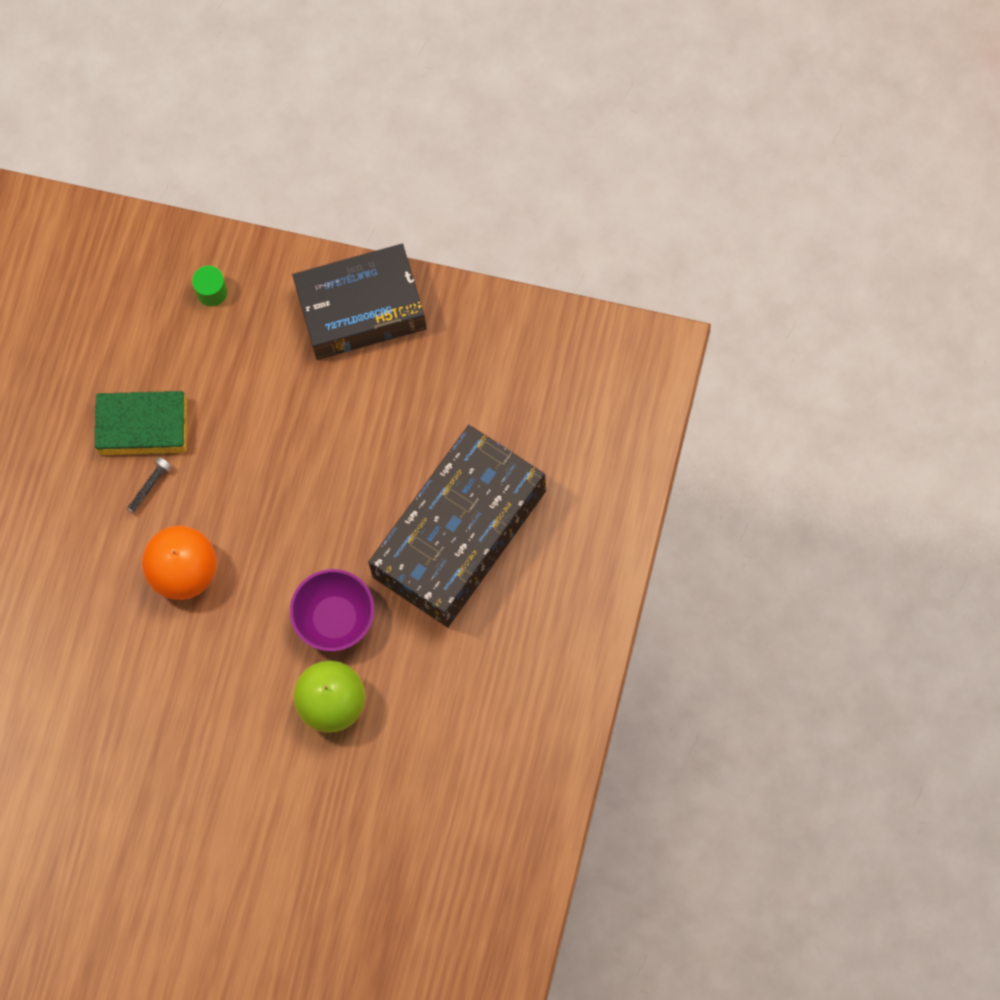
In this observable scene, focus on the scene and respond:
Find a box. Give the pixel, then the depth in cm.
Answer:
(359, 301), 311.6 cm

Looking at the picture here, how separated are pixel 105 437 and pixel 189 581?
19.0cm

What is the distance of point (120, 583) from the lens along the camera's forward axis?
308.1 centimetres

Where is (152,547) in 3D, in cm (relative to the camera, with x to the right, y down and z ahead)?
(-34.6, 4.7, 302.8)

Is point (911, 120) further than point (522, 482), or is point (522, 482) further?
point (911, 120)

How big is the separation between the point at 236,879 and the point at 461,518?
419 mm

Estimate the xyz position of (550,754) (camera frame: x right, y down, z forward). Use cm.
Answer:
(5.0, 25.2, 301.1)

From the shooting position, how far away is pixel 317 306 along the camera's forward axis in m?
3.117

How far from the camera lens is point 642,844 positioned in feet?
12.756

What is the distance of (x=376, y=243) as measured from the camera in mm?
4149

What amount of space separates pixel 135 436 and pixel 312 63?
4.136 ft

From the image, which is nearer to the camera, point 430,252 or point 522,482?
point 522,482

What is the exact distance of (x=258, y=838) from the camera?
2.998 metres

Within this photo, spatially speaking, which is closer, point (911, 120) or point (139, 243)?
point (139, 243)

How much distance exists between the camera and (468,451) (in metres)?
3.045

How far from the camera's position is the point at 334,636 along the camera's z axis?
3052 mm

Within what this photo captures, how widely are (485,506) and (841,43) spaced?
1.429 m

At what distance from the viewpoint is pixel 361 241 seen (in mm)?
4151
